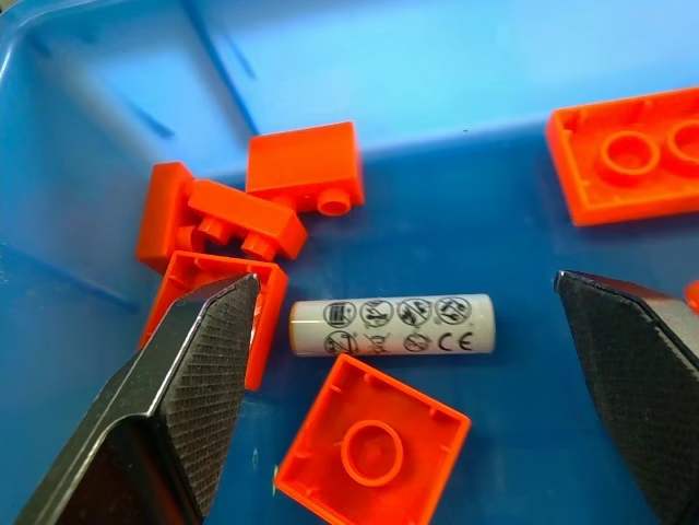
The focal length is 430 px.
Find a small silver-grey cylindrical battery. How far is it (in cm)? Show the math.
Pixel: (392, 327)
Edge pixels: (289, 327), (495, 323)
Size in pixels = sqrt((495 - 289)^2 + (327 - 323)^2) = 206 px
Physical size ≈ 5.2 cm
Distance = focal length * physical size / size in pixels = 430 * 5.2 / 206 = 10.9 cm
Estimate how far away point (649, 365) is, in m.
0.069
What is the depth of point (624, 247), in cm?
11.2
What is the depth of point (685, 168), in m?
0.110
